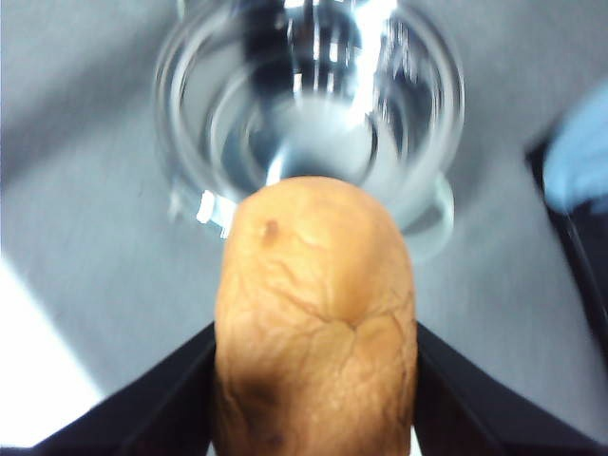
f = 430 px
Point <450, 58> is 13.7 cm above the table.
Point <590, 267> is 1.8 cm above the table.
